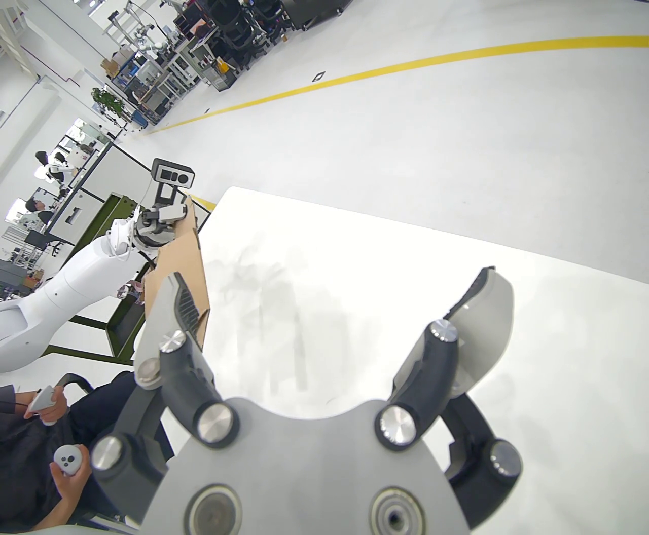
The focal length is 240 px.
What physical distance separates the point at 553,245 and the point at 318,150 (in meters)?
1.514

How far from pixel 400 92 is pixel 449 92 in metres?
0.364

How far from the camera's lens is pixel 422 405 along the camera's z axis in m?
0.062

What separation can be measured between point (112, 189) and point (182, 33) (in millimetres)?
3143

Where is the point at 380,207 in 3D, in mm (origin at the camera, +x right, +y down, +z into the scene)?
(316, -244, 1271)

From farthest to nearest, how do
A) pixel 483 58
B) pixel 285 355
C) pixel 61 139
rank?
1. pixel 61 139
2. pixel 483 58
3. pixel 285 355

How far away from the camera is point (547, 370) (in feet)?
0.777

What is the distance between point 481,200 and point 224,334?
3.577 feet

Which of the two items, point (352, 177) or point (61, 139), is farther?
point (61, 139)

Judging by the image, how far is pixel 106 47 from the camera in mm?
4162

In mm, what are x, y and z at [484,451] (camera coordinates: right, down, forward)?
(47, 57, 64)

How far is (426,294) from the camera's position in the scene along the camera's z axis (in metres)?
0.342

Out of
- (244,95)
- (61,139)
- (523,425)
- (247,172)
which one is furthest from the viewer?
(61,139)

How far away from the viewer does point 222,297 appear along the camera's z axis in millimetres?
583

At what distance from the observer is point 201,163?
2865mm

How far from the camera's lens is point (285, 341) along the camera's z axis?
43.7cm

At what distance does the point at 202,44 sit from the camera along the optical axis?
3140 millimetres

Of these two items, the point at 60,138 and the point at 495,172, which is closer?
the point at 495,172

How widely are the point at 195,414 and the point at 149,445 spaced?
0.024m

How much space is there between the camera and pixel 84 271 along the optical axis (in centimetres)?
41.3

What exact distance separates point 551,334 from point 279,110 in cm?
285.8

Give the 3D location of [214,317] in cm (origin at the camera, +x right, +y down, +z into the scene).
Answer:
(-25.2, 15.1, 56.9)

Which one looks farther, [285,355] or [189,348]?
[285,355]
